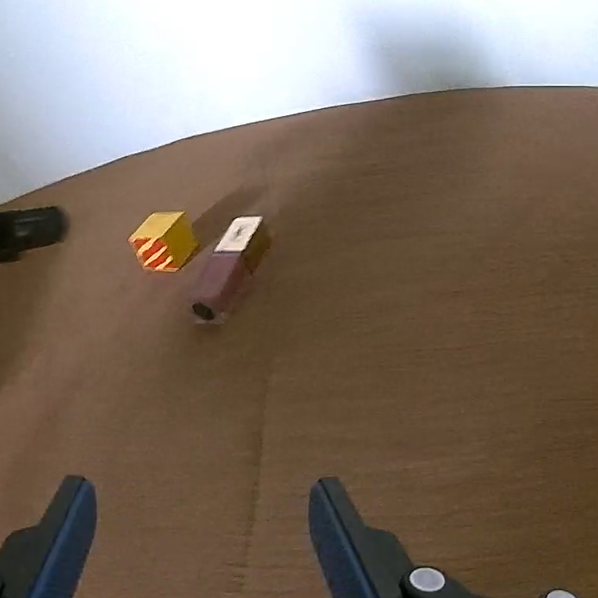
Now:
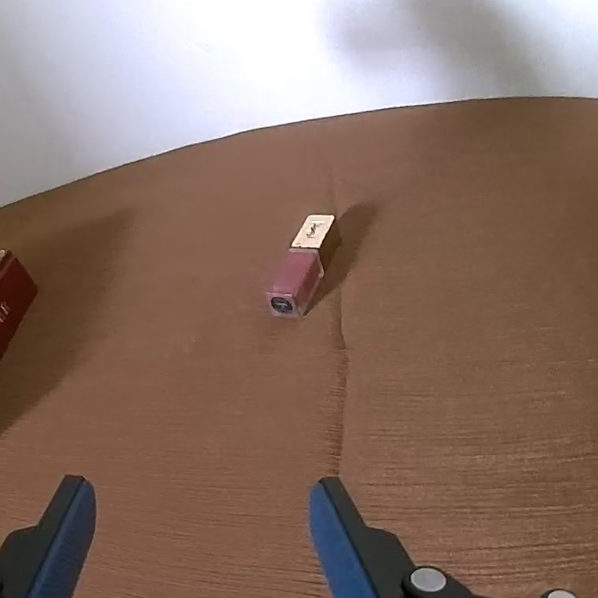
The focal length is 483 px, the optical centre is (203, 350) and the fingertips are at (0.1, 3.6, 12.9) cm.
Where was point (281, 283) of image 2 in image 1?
[204, 288]
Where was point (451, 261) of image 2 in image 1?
[384, 258]
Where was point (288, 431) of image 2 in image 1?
[210, 439]
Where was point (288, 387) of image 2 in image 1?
[209, 394]
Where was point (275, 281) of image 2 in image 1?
[198, 287]
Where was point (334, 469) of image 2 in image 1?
[256, 477]
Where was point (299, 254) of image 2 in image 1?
[223, 258]
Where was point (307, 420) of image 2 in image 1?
[228, 428]
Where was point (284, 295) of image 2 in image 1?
[205, 301]
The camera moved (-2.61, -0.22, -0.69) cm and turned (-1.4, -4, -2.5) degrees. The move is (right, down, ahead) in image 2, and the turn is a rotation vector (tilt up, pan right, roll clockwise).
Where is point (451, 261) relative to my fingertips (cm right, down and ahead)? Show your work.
In image 1: (384, 258)
Lens distortion: too large to triangulate
Estimated depth ≈ 28.3 cm
Right of the camera ≈ 16.3 cm
Down from the camera ≈ -5.8 cm
Offset = (right, down, depth) - fingertips = (16.3, -5.8, 28.3) - (0.1, 3.6, 12.9) = (16.2, -9.4, 15.4) cm
Between the fingers? no
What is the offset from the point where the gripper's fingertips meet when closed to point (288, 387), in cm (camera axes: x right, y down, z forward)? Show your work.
In image 1: (209, 394)
Lens distortion: small
Corrected for the turn = (209, 394) rotated by (1.4, 4, 2.5) degrees = (241, 383)
Disparity in x = 241 - 288 = -47 px
Pixels from centre = 241 - 203 = 38 px
Depth = (focal length * move right - pixels from centre * move ahead) / disparity = (483 * (-2.61) - 38 * (-0.69)) / (-47) = (-1260.63 - (-26.22)) / (-47) = -1234.41 / (-47) = 26.3 cm
Right of the camera = (x - centre x) * depth / focal length = (288 - 203) * 26.3 / 483 = 4.6 cm
Down from the camera = (y - centre y) * depth / focal length = (387 - 350) * 26.3 / 483 = 2.0 cm
Offset = (right, down, depth) - fingertips = (4.6, 2.0, 26.3) - (0.1, 3.6, 12.9) = (4.5, -1.6, 13.4) cm
Between the fingers? no
